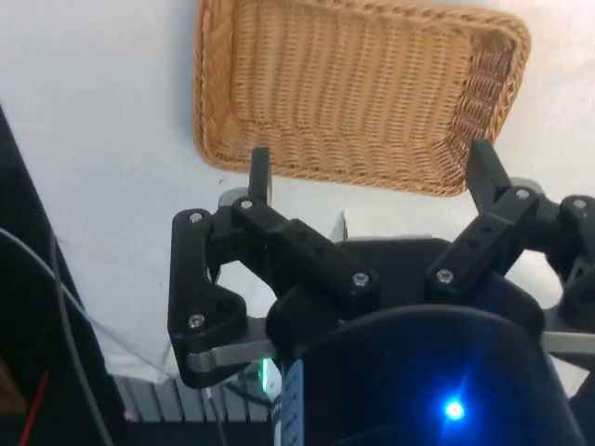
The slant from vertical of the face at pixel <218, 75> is 18°.
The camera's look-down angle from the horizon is 48°.
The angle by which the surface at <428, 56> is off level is 3°.
